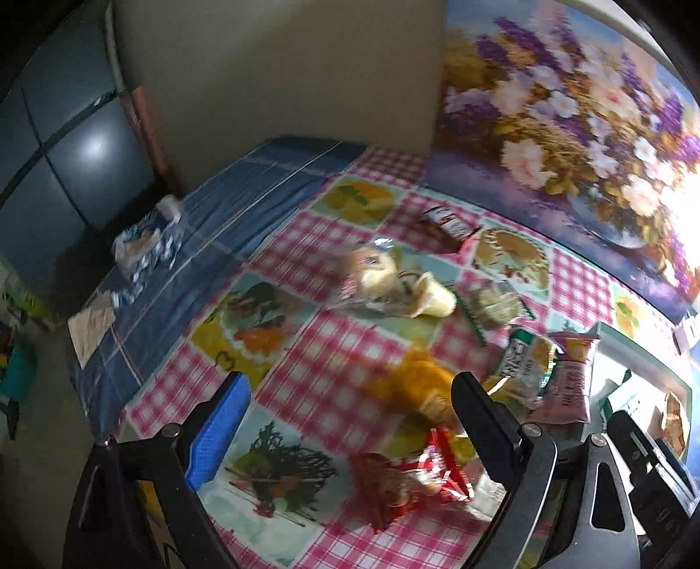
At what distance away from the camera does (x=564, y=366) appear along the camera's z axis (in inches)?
7.50

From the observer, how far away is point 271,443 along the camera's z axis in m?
0.211

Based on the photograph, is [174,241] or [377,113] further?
[377,113]

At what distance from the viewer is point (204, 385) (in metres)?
0.245

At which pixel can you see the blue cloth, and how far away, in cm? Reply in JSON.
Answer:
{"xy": [245, 193], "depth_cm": 44.2}

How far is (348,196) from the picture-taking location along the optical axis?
39.9cm

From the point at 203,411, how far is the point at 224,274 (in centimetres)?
28.7

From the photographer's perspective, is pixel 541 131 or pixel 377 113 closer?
pixel 541 131

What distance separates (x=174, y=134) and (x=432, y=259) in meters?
1.248

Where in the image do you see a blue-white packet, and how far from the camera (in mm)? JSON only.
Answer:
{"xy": [149, 241], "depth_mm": 336}

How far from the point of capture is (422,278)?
26.9 cm

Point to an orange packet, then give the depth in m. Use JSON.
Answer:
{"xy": [416, 385], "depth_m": 0.197}

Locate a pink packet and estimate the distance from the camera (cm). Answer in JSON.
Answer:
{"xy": [569, 381], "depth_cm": 17.9}

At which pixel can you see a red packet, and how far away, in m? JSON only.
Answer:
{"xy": [407, 482], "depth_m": 0.151}

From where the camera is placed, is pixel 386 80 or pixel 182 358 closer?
pixel 182 358

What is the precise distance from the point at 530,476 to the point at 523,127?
0.407m

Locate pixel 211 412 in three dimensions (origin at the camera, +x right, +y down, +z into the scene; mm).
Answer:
(-47, 38, 78)

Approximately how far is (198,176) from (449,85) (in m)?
1.091

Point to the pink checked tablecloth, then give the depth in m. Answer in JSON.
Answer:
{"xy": [333, 350], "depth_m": 0.260}

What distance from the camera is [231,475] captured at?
192mm

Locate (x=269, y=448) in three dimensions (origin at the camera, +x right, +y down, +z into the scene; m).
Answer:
(-0.071, 0.133, 0.209)

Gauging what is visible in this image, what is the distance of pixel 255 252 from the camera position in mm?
347

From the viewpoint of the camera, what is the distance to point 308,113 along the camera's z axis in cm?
52.2
